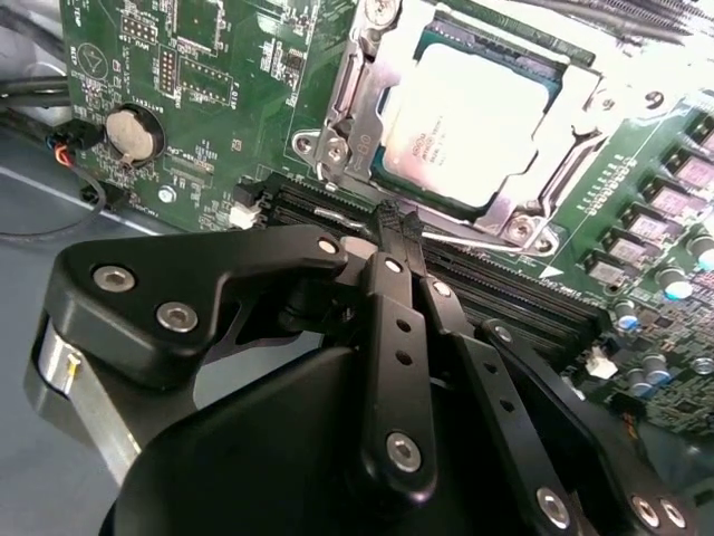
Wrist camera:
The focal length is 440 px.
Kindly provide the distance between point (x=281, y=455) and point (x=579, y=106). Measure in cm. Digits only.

12.3

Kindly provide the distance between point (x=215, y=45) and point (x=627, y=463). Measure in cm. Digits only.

16.3

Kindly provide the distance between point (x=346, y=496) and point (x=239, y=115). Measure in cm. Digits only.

13.7

